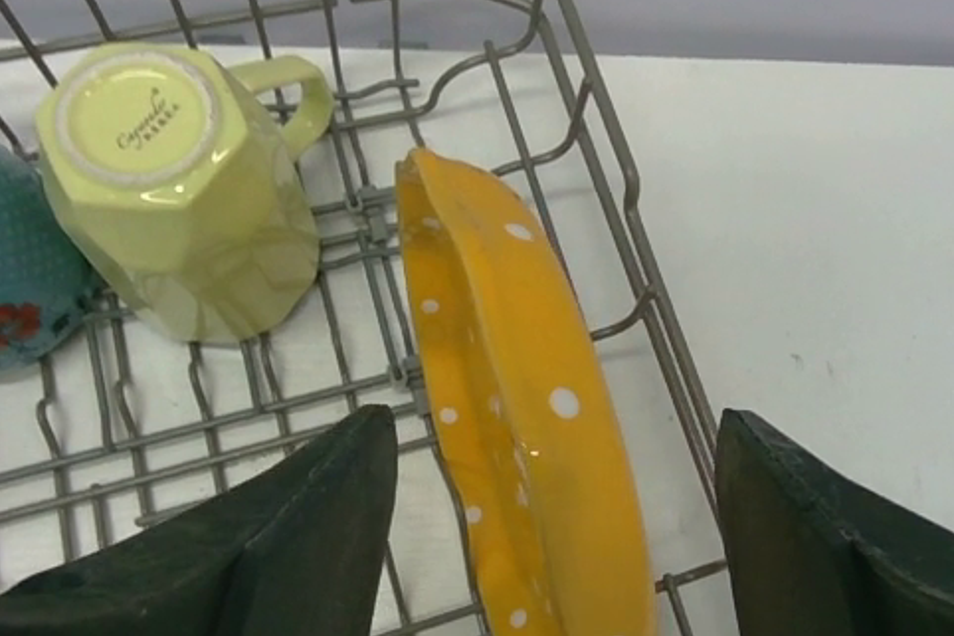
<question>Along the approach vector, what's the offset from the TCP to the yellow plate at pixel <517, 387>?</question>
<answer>22 millimeters</answer>
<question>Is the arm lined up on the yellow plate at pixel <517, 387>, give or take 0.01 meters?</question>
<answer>no</answer>
